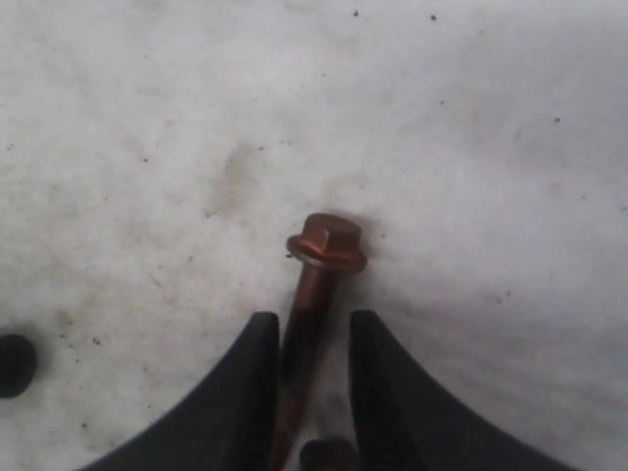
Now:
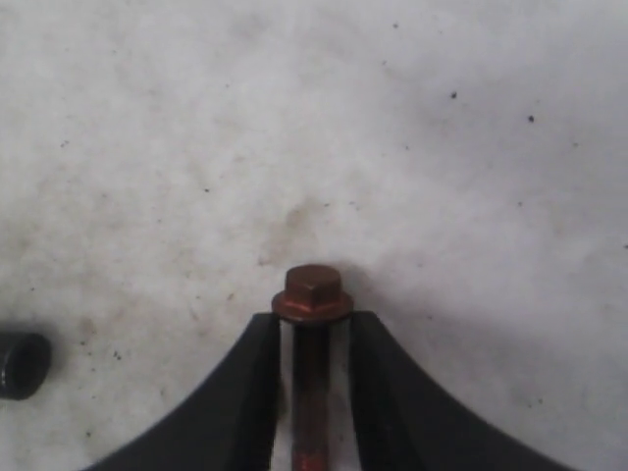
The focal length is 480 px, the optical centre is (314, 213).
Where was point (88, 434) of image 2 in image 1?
[84, 425]
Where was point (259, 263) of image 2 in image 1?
[209, 220]
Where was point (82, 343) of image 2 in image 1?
[62, 337]
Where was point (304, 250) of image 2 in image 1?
[249, 198]
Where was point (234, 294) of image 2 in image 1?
[192, 256]
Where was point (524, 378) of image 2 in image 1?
[487, 276]
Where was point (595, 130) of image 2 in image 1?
[495, 14]
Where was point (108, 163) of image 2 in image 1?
[52, 155]
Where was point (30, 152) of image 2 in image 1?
out of view
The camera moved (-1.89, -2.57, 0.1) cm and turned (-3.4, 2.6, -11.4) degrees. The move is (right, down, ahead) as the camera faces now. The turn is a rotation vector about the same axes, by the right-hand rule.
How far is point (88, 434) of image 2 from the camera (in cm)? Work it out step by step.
In image 1: (84, 425)
Lens distortion: small
With the camera's turn undone = (84, 425) rotated by (3.4, -2.6, 11.4) degrees = (27, 345)
Shift in y = 345 − 434 = -89 px
Pixels from centre = 345 − 213 = 132 px
Depth = (focal length × move down − pixels from centre × move ahead) ÷ shift = (480 × (-2.57) − 132 × 0.1) ÷ (-89) = (-1233.6 − 13.2) ÷ (-89) = -1246.8 ÷ (-89) = 14.0 cm
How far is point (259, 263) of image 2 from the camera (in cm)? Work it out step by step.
In image 1: (209, 220)
Lens distortion: small
With the camera's turn undone = (209, 220) rotated by (3.4, -2.6, 11.4) degrees = (189, 168)
Shift in y = 168 − 263 = -95 px
Pixels from centre = 168 − 213 = -45 px
Depth = (focal length × move down − pixels from centre × move ahead) ÷ shift = (480 × (-2.57) − (-45) × 0.1) ÷ (-95) = (-1233.6 − (-4.5)) ÷ (-95) = -1229.1 ÷ (-95) = 12.9 cm
